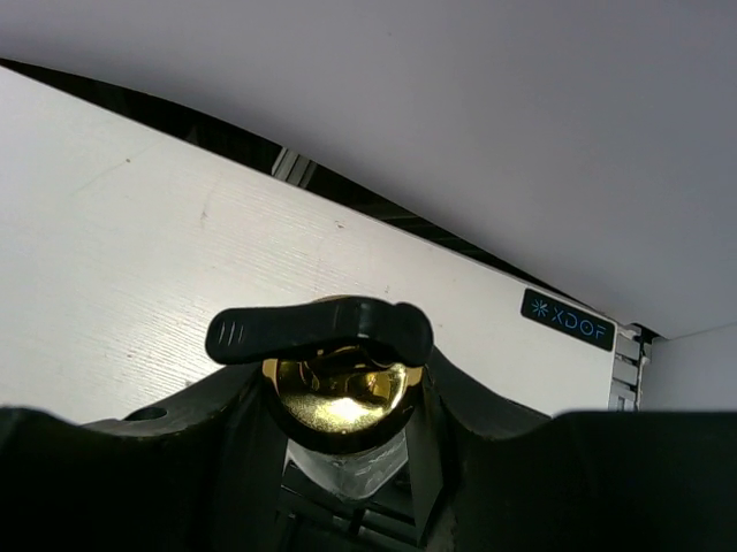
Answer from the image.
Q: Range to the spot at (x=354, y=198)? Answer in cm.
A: About 50.0 centimetres.
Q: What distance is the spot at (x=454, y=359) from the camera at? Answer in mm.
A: 442 millimetres.
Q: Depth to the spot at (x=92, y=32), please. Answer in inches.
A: Close to 16.5 inches.
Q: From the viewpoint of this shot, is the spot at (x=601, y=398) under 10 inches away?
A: No.
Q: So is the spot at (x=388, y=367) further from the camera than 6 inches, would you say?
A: No.
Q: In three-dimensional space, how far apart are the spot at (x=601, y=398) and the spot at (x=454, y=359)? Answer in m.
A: It's about 0.164 metres.
